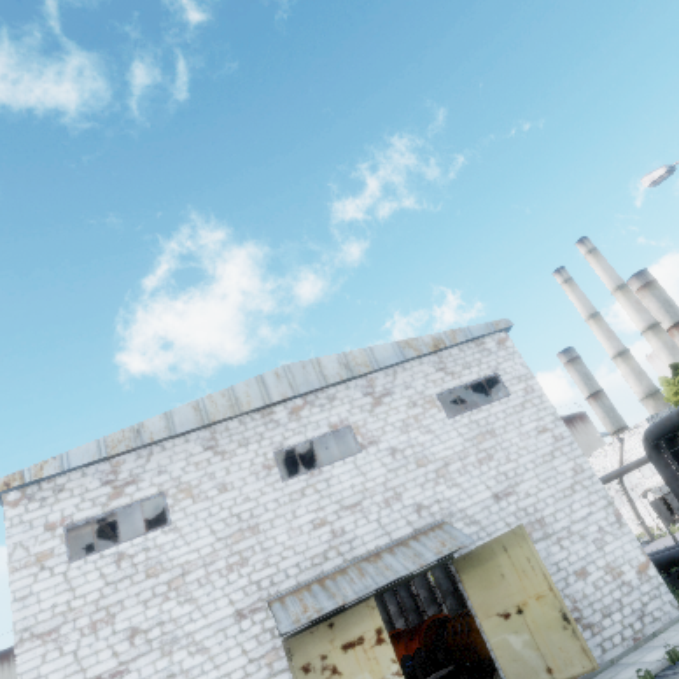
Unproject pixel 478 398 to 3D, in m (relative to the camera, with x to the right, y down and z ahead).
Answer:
(6.54, 2.56, 26.55)

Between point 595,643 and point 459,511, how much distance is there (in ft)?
17.5

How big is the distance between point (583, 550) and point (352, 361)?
10.0m

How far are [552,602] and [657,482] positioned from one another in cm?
3957

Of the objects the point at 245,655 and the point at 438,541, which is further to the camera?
the point at 438,541

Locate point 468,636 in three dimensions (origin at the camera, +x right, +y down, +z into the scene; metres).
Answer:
(5.10, 11.40, 23.53)

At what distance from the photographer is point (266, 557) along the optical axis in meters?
18.0

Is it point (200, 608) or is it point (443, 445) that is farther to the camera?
point (443, 445)

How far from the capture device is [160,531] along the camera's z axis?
1795 centimetres

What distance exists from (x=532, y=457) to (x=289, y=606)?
9845mm

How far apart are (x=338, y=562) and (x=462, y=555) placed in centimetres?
390

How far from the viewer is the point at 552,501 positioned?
2018cm

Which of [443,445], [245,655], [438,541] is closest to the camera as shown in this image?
[245,655]

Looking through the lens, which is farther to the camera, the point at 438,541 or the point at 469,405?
the point at 469,405

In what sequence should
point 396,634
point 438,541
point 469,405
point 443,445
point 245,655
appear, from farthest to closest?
point 396,634 > point 469,405 > point 443,445 > point 438,541 > point 245,655

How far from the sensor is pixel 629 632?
1851cm

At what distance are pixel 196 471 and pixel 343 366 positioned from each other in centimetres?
617

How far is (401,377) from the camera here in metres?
21.7

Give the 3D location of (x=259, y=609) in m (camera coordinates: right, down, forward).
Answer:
(-2.25, 7.60, 17.36)

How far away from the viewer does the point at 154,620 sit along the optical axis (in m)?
16.9

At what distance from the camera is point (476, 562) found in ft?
59.7

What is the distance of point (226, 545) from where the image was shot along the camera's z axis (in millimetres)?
18040

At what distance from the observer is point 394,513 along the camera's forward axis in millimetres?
19204
